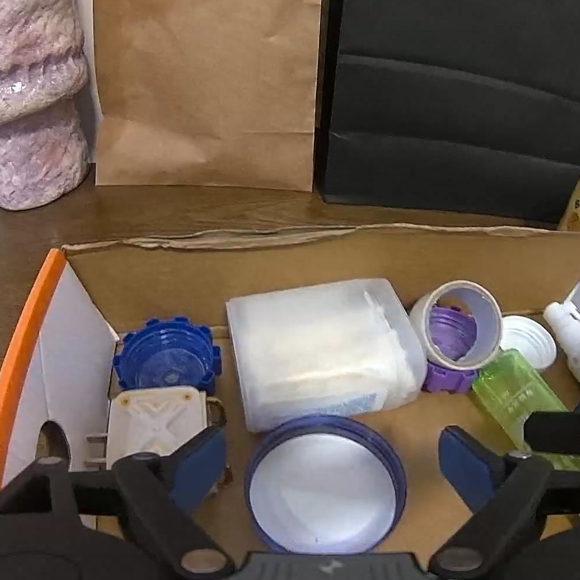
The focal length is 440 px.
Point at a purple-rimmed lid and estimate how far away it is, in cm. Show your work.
Position in the image: (324, 481)
Opposite edges: (244, 484), (406, 484)
Apparent size = 406 - 244 = 162 px
Actual size: about 6.7 cm
Depth = focal length * actual size / apparent size = 440 * 6.7 / 162 = 18.2 cm
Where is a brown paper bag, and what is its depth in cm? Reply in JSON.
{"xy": [207, 27], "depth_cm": 27.7}
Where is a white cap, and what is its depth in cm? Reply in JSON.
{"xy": [522, 333], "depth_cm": 24.1}
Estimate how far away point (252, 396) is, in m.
0.18
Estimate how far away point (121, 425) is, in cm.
15.8
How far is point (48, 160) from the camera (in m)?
0.31
